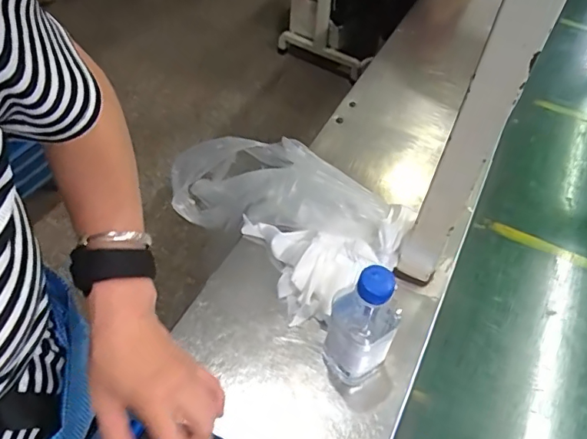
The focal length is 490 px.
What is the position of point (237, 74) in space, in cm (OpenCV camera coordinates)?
(-24.5, -62.9, 213.7)

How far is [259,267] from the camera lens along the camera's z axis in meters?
0.64

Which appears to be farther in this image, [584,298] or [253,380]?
[584,298]

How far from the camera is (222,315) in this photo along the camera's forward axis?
1.899 ft

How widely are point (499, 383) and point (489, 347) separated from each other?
0.146 feet

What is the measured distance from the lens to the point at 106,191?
39.0 cm

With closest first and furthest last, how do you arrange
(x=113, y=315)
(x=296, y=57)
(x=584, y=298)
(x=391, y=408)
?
(x=113, y=315), (x=391, y=408), (x=584, y=298), (x=296, y=57)

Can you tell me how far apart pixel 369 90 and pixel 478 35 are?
469 mm

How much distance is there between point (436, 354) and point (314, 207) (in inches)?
9.02

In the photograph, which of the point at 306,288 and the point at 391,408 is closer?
the point at 391,408

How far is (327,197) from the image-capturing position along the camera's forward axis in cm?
59.6

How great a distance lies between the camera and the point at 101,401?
0.35 meters

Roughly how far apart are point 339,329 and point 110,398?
214 millimetres

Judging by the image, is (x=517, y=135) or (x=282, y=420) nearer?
(x=282, y=420)

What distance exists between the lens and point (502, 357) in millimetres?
586

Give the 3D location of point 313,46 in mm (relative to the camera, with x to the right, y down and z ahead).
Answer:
(78, -690, 1960)

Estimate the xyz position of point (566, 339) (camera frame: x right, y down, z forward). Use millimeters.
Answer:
(339, 149, 611)

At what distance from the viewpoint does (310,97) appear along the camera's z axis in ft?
6.71

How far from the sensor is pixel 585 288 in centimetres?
64.9

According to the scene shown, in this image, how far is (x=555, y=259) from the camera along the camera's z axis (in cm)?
67.2

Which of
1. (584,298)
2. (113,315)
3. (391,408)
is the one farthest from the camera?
(584,298)

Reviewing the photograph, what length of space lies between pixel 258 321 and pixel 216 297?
0.208 feet

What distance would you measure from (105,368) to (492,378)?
0.43 metres
